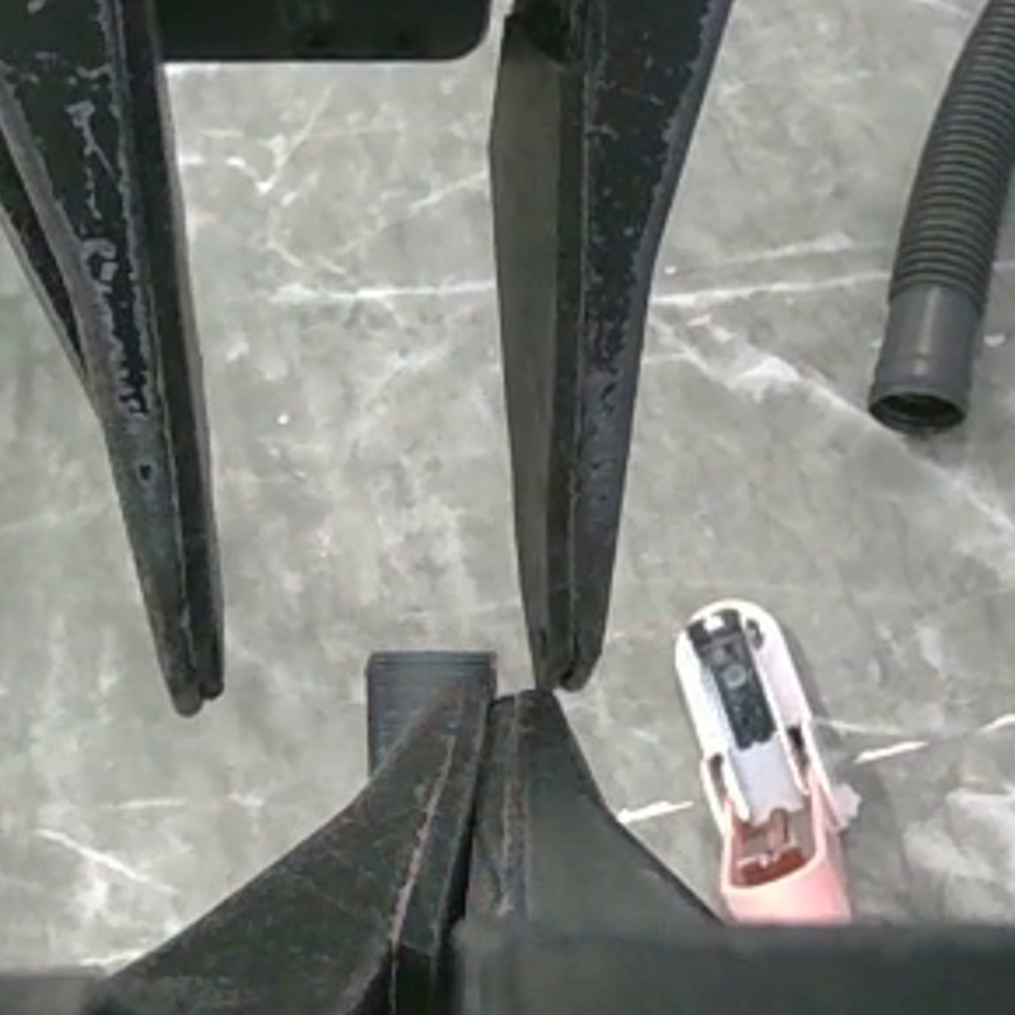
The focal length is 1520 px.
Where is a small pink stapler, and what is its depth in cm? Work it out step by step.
Pixel: (782, 806)
Endpoints: (702, 778), (825, 753)
Apparent size = √((825 − 702)² + (778 − 753)²) = 126 px
True size ≈ 3.0 cm
Distance from the camera = focal length × true size / apparent size = 1520 × 3.0 / 126 = 36.2 cm
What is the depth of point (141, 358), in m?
0.128
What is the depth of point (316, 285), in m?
0.485
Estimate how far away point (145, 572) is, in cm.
13.5
